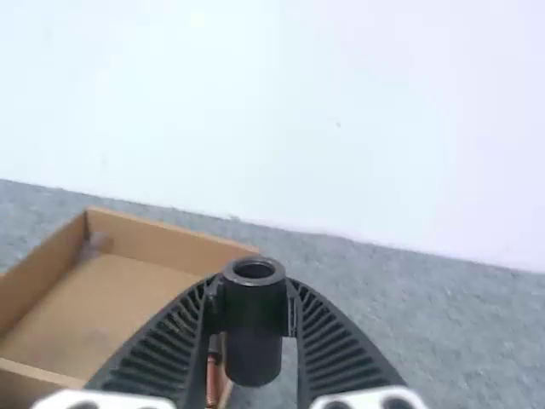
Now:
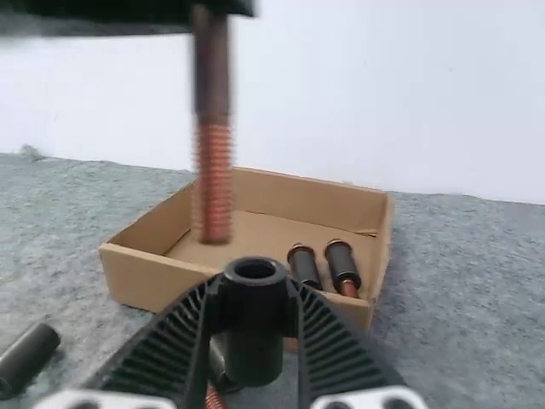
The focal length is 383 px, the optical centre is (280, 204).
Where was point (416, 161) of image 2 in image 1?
[300, 205]
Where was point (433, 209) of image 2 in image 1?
[308, 253]
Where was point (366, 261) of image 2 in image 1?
hidden
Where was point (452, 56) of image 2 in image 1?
[337, 118]
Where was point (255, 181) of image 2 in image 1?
[133, 230]
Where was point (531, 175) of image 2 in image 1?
[395, 226]
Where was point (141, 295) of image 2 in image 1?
out of view
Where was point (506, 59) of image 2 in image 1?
[382, 127]
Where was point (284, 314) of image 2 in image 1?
on the gripper
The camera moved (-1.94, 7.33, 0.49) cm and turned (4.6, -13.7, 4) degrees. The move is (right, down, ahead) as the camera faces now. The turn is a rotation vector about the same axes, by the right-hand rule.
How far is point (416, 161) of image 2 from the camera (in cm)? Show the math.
Match in image 1: (300, 205)
Lens distortion: small
Corrected for the turn = (300, 205) rotated by (-4.6, 13.7, -4) degrees = (396, 232)
Parallax in y = 232 - 161 = 71 px
Pixels from centre = 232 - 204 = 28 px
Depth = (focal length · move down - pixels from centre · move ahead) / parallax = (383 · 7.33 - 28 · 0.49) / 71 = (2807.39 - 13.72) / 71 = 2793.67 / 71 = 39.3 cm
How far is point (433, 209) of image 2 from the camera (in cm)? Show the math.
Match in image 1: (308, 253)
Lens distortion: small
Corrected for the turn = (308, 253) rotated by (-4.6, 13.7, -4) degrees = (409, 282)
Parallax in y = 282 - 209 = 73 px
Pixels from centre = 282 - 204 = 78 px
Depth = (focal length · move down - pixels from centre · move ahead) / parallax = (383 · 7.33 - 78 · 0.49) / 73 = (2807.39 - 38.22) / 73 = 2769.17 / 73 = 37.9 cm
